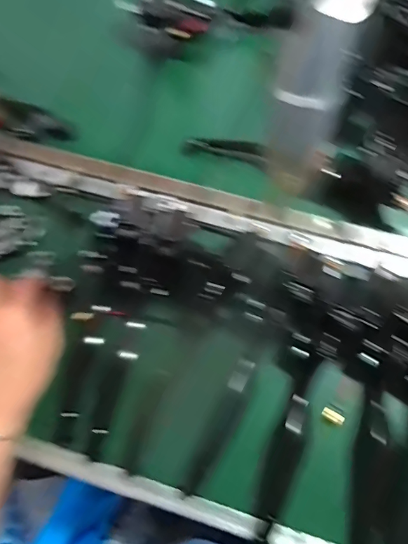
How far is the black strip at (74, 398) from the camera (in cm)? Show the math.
Edge pixels: (90, 336), (55, 444)
True size ≈ 10.5 cm
Size in the image = √((90 − 55)² + (444 − 336)²) = 114 px
Focal length ≈ 410 px
Distance = focal length × true size / size in the image = 410 × 10.5 / 114 = 37.8 cm
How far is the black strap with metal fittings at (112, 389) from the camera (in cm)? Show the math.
Edge pixels: (137, 317), (85, 454)
True size ≈ 13.7 cm
Size in the image = √((137 − 85)² + (454 − 317)²) = 147 px
Distance = focal length × true size / size in the image = 410 × 13.7 / 147 = 38.2 cm
